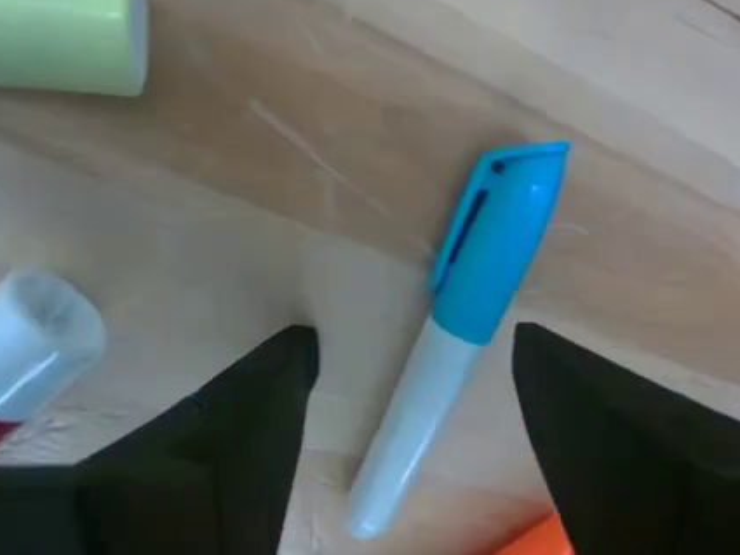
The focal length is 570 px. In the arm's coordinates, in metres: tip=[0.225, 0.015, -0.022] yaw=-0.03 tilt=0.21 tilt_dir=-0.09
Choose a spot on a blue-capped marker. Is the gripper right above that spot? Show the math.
Blue-capped marker: at (509, 204)
Going straight down, the gripper lands at: (407, 340)
Error right in the image ≈ 0.013 m
Error up in the image ≈ 0.029 m
Image right, in the arm's axes = (cos(yaw), sin(yaw)) = (cos(-0.03), sin(-0.03)) = (1.000, -0.030)
Image up, in the arm's axes = (-sin(yaw), cos(yaw)) = (0.030, 1.000)
Move = error right * image right + error up * image up = 0.013 * (1.000, -0.030) + 0.029 * (0.030, 1.000) = (0.014, 0.029) m
Goal = tip + move = (0.225, 0.015) + (0.014, 0.029) = (0.239, 0.044) m
Length of the move = sqrt(0.014^2 + 0.029^2) = 0.032 m
Lined up (within 0.02 m)? 0.032 >= 0.02, so no
